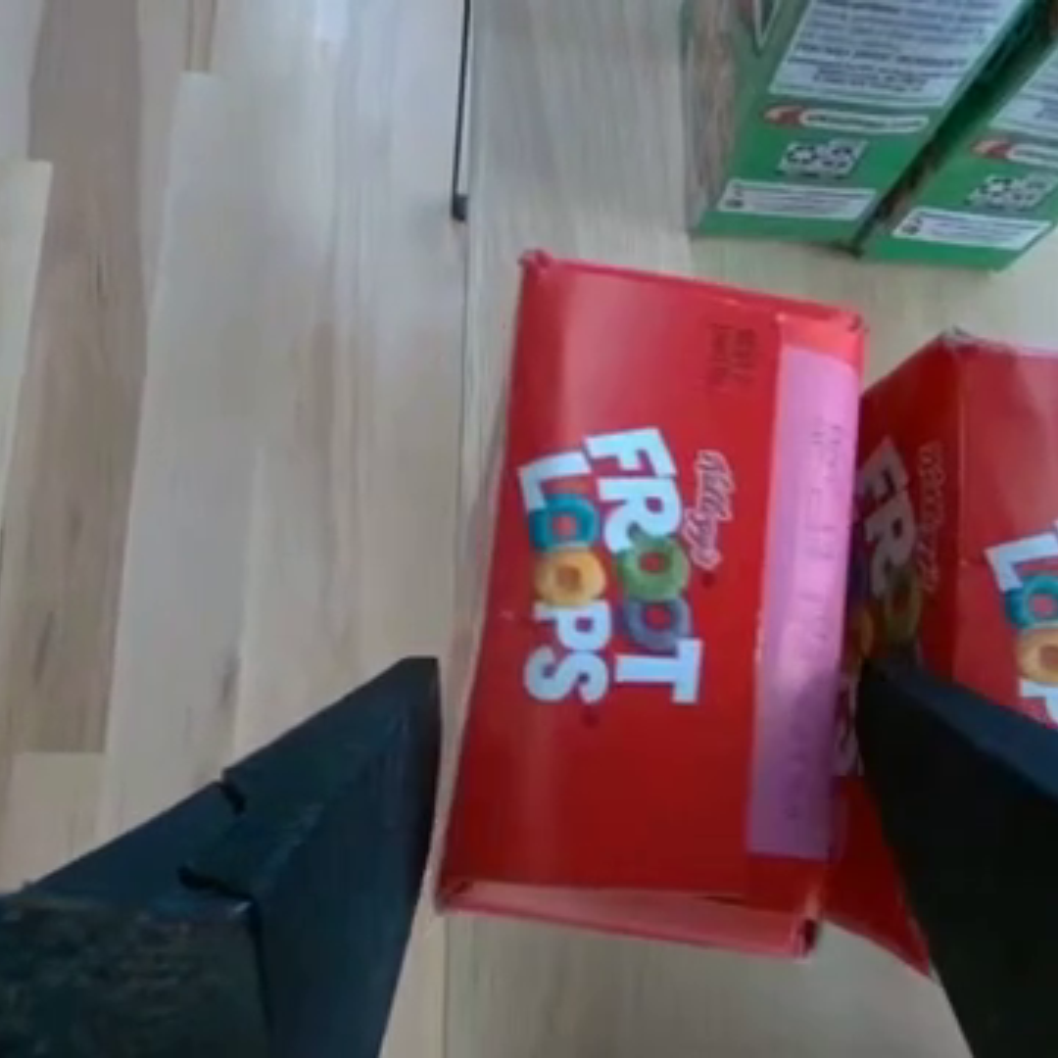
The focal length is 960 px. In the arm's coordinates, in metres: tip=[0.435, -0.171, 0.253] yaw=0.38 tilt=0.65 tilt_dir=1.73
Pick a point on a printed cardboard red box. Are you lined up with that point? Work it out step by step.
Printed cardboard red box: at (642, 812)
Going straight down, the gripper lands at: (663, 691)
Error right in the picture: about -0.005 m
Error up in the picture: about -0.013 m
Picture right, in the arm's axes = (cos(yaw), sin(yaw)) = (cos(0.38), sin(0.38)) = (0.929, 0.371)
Picture up, in the arm's axes = (-sin(yaw), cos(yaw)) = (-0.371, 0.929)
Move = error right * picture right + error up * picture up = -0.005 * (0.929, 0.371) + (-0.013) * (-0.371, 0.929) = (0.000, -0.014) m
Target = tip + move = (0.435, -0.171) + (0.000, -0.014) = (0.435, -0.185) m
Length of the move = sqrt(0.000^2 + (-0.014)^2) = 0.014 m
Lined up (within 0.02 m)? 0.014 < 0.02, so yes
